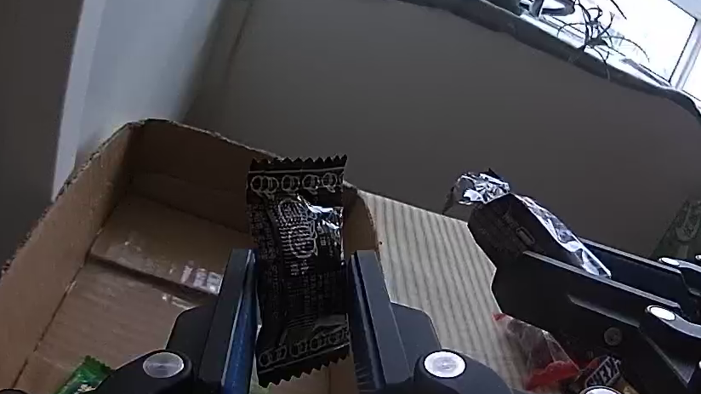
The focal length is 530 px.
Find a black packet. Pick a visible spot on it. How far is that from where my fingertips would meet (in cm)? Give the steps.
Where the fingertips would meet: pixel (302, 267), depth ≈ 13.1 cm
Black packet: pixel (297, 246), depth ≈ 11.1 cm
Ahead = object depth − fingertip depth = 11.1 − 13.1 = -2.0 cm
Right of the fingertips ≈ -0.1 cm
Down from the fingertips ≈ -1.0 cm
Distance = √(ahead² + right² + down²) = √((-2.0)² + (-0.1)² + (-1.0)²) = 2.2 cm
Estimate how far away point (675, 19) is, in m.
1.592
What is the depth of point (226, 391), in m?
0.074
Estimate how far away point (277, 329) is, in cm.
11.0
